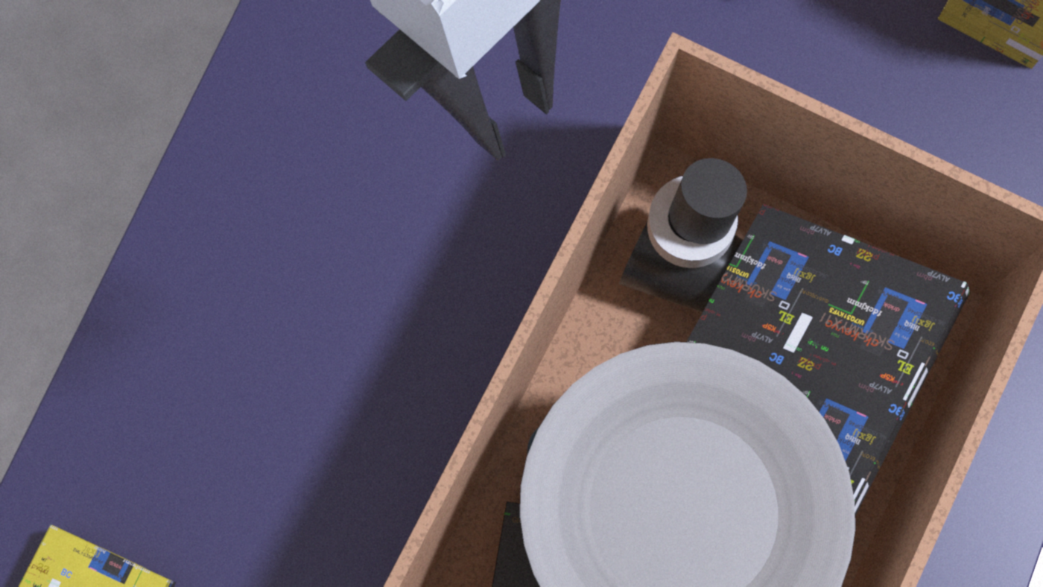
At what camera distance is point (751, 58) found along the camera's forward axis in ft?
3.872

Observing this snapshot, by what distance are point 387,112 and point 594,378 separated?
28.8 cm

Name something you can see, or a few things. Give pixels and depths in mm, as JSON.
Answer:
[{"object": "cylinder", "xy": [708, 201], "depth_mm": 1014}]

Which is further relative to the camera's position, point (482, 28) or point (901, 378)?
point (901, 378)

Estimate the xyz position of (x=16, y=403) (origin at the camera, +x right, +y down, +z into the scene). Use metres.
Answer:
(-0.558, 0.121, 1.869)

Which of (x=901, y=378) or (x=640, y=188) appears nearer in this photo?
(x=901, y=378)

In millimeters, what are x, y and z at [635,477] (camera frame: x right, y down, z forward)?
(66, 107, 986)

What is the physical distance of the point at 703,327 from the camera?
1.058 metres

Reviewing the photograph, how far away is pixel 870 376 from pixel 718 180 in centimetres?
14.9

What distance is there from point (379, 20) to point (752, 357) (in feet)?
1.195

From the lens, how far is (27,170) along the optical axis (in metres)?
1.932

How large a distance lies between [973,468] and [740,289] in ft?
0.675

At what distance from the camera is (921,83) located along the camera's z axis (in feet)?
3.859

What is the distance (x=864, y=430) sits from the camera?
1002 mm

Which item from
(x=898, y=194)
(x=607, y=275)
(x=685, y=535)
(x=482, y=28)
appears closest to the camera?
(x=482, y=28)

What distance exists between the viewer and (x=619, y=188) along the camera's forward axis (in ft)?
3.506

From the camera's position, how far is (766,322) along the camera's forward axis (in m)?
1.047

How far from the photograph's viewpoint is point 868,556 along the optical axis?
3.545 ft
